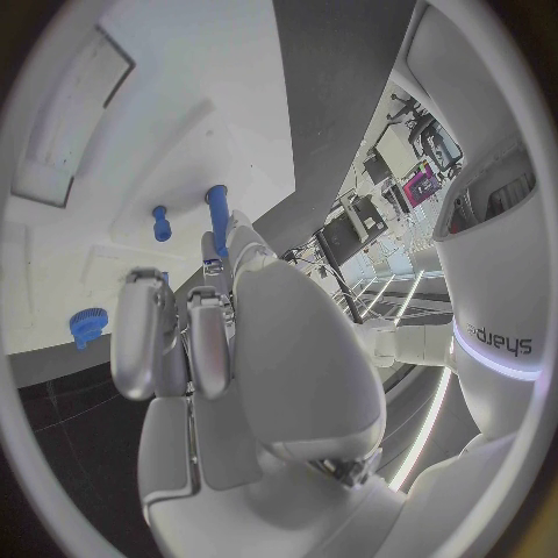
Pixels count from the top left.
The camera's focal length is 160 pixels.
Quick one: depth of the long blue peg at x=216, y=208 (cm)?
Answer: Around 11.8 centimeters.
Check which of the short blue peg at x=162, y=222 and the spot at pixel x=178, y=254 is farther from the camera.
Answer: The spot at pixel x=178, y=254.
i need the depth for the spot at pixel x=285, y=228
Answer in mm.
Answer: Around 349 millimeters.
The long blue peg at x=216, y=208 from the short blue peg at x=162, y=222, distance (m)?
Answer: Around 0.044 meters.
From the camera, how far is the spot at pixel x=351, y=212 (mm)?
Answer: Around 1166 millimeters.
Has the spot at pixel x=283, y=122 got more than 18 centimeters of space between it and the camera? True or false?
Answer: False.
